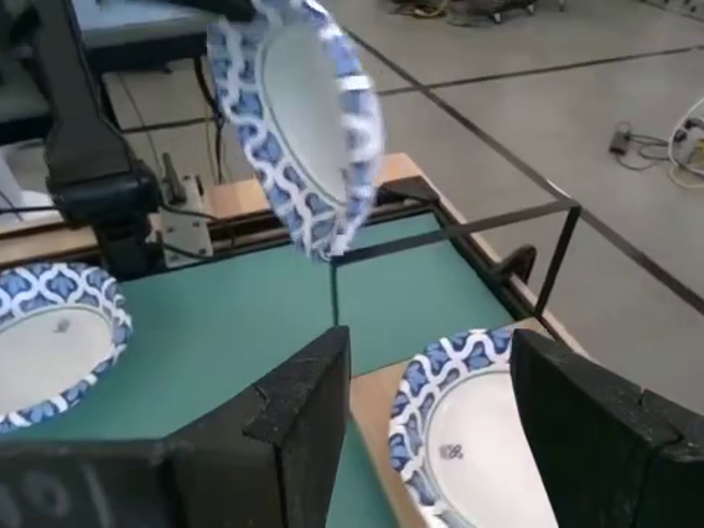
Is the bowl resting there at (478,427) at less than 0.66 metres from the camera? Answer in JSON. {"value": true}
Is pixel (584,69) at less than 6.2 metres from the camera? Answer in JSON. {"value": true}
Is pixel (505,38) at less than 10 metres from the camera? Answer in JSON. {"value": true}
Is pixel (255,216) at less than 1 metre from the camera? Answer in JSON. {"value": true}
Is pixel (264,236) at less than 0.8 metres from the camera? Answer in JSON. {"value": true}
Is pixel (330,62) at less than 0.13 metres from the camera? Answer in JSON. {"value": false}
